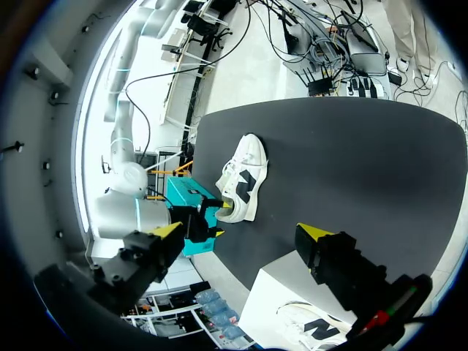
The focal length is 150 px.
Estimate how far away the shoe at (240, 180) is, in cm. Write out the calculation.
True span ≈ 28.1 cm
Endpoints: (229, 222), (253, 134)
Span in pixels = √((253 − 229)² + (222 − 134)²) = 91 px
Depth = focal length × true span / span in pixels = 150 × 28.1 / 91 = 46.3 cm
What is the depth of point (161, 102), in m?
2.76
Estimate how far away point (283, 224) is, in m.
0.40
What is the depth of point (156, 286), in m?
2.03
